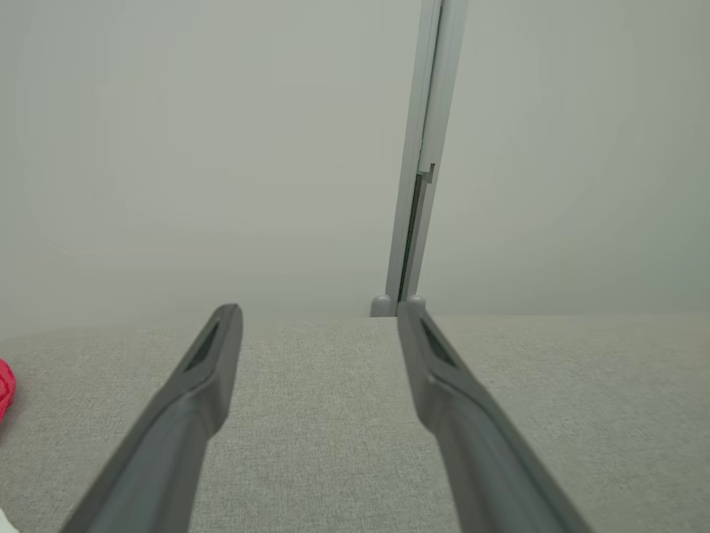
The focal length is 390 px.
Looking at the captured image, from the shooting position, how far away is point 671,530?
0.229 m

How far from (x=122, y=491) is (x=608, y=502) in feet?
0.979

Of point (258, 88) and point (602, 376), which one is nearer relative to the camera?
point (602, 376)

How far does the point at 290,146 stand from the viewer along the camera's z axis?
0.656m

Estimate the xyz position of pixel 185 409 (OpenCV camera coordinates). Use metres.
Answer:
(-0.031, 0.026, 0.069)

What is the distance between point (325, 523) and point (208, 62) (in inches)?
24.56

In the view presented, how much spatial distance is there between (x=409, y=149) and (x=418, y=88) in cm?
9.6

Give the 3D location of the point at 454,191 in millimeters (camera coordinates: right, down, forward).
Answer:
(184, -138, 743)

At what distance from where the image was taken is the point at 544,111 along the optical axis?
0.716m

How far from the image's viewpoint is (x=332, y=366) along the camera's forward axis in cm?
35.8

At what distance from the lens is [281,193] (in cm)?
68.2

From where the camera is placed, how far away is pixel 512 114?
708mm

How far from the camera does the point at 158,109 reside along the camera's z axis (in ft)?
1.949

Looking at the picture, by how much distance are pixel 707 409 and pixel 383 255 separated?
0.513 meters

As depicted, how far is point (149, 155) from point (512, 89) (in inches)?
24.25

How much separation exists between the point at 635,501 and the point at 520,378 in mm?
128

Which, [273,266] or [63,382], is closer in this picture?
[63,382]

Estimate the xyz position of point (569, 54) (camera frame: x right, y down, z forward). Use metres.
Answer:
(0.362, -0.358, 0.687)

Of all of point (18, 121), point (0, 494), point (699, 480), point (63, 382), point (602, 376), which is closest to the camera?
point (0, 494)

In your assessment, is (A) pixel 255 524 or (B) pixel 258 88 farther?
(B) pixel 258 88

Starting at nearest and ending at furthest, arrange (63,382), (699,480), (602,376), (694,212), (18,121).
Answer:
(699,480), (63,382), (602,376), (18,121), (694,212)

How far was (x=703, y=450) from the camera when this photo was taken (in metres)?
0.298

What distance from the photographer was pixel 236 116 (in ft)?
2.042
